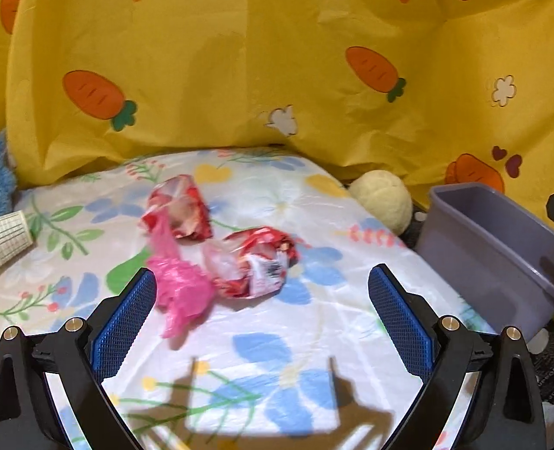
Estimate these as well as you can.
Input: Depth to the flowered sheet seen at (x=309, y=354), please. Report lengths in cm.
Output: Somewhere near 19.6 cm.
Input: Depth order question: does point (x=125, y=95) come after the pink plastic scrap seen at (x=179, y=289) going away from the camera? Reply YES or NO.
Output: YES
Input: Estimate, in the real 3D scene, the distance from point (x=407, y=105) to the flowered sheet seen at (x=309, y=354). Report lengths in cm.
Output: Roughly 57.4 cm.
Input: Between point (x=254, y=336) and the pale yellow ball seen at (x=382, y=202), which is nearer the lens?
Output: Point (x=254, y=336) is the nearer one.
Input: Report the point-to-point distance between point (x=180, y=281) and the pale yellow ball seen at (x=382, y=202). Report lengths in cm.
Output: ~37.6 cm
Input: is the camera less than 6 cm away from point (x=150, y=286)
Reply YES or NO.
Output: NO
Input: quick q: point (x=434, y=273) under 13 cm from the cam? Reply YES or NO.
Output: NO
